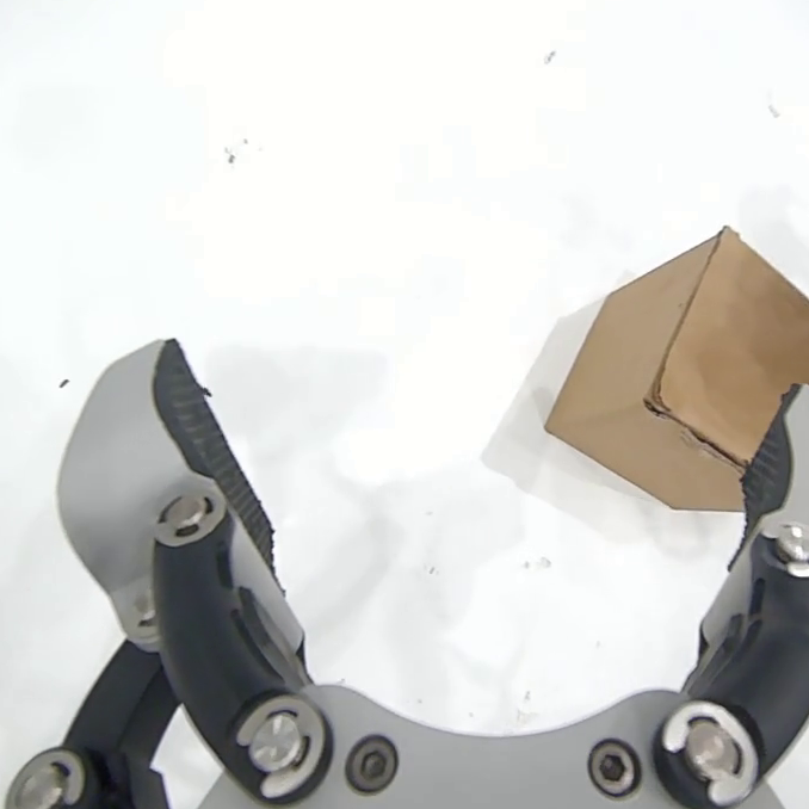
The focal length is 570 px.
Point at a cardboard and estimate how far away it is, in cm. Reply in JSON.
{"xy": [686, 360], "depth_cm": 19.9}
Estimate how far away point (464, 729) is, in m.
0.23
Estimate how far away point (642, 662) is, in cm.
25.8
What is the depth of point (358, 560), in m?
0.23
